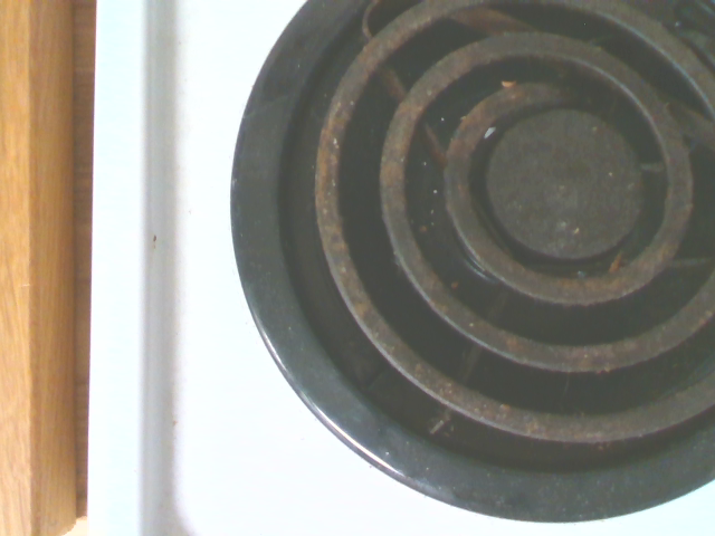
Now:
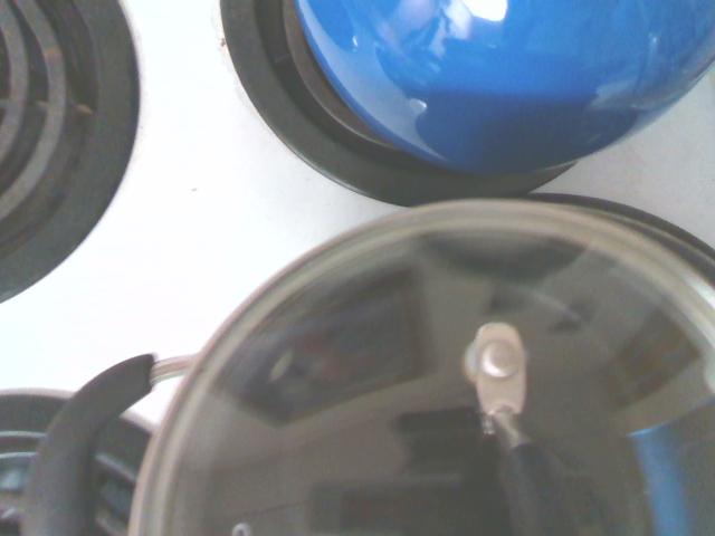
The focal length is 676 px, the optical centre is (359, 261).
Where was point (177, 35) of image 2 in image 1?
out of view
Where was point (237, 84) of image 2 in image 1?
out of view
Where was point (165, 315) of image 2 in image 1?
out of view
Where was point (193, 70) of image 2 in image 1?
out of view
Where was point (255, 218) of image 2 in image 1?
out of view
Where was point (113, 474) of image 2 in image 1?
out of view
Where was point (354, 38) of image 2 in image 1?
out of view
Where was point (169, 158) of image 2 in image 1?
out of view
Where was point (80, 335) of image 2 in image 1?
out of view
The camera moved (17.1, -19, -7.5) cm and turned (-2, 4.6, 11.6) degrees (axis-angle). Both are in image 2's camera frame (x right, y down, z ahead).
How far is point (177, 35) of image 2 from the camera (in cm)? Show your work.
In image 1: out of view, so can't triangulate
Depth ~ 28.4 cm
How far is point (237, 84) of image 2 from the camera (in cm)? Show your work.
In image 1: out of view, so can't triangulate
Depth ~ 28.5 cm
